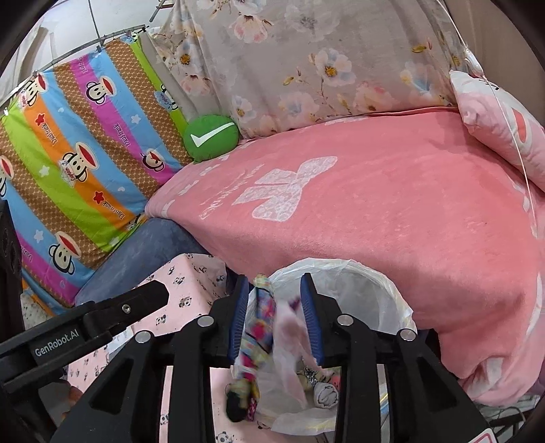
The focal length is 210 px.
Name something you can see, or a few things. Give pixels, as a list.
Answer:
- blurred pale pink wrapper (290, 344)
- umbrella (257, 327)

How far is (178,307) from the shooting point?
15.76 inches

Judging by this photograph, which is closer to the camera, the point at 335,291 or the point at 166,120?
the point at 335,291

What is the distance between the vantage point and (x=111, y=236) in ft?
2.955

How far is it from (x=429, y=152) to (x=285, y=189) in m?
0.373

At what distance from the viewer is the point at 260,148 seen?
35.78 inches

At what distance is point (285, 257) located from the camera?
400 mm

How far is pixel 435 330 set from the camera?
0.260 m

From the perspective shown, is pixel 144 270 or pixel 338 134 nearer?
pixel 338 134

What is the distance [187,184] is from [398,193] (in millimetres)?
921

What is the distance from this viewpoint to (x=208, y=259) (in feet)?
2.177

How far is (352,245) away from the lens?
303mm

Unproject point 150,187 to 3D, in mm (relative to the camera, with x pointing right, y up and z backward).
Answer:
(-716, 242, -1060)

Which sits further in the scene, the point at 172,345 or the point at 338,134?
the point at 338,134

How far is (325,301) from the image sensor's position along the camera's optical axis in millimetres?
98

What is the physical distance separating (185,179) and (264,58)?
743mm

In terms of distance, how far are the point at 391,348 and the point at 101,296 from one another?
0.947m

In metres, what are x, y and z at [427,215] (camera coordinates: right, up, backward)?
(0.244, 0.021, -0.269)
